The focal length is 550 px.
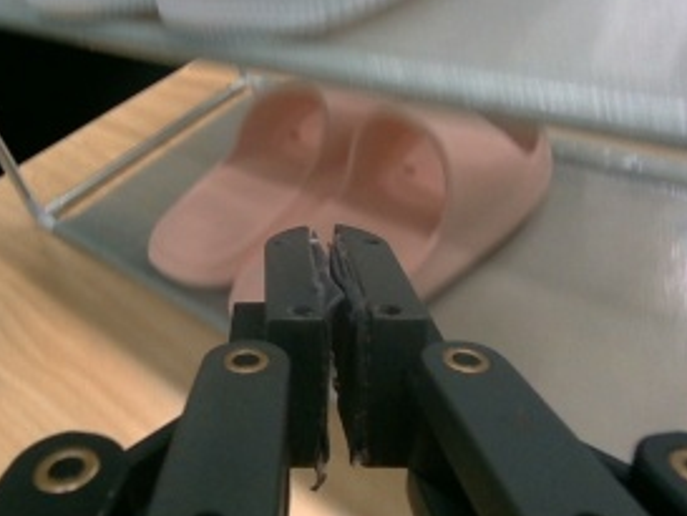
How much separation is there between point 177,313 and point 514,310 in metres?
0.204

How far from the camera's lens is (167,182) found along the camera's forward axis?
0.453 metres

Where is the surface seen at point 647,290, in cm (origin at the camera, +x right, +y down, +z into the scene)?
(16.4, 1.7, 31.9)

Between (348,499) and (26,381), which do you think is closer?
(348,499)

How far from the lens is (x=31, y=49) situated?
3.096ft

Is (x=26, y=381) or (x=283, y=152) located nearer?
(x=26, y=381)

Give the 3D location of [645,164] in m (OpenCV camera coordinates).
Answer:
(0.202, -0.063, 0.393)

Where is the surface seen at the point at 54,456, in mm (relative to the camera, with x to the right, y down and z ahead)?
(-30, 21, 54)

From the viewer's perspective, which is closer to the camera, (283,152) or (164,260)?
(164,260)

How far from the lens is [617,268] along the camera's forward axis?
333 millimetres

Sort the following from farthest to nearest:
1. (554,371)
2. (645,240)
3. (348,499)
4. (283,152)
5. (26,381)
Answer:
(283,152)
(645,240)
(26,381)
(554,371)
(348,499)

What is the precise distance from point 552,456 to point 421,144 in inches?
14.10

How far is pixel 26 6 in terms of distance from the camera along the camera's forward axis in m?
0.247

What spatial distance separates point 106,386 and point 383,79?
25.5 centimetres

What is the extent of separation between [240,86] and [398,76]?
0.457 meters

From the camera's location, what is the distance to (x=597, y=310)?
31.3 centimetres

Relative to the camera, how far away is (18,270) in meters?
0.396

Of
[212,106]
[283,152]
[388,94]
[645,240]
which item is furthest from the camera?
[212,106]

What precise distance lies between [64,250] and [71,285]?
45 mm

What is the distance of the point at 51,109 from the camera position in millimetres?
1009

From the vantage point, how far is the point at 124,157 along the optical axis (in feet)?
1.591

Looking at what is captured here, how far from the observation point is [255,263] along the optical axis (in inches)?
12.87

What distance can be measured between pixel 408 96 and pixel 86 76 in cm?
108.8
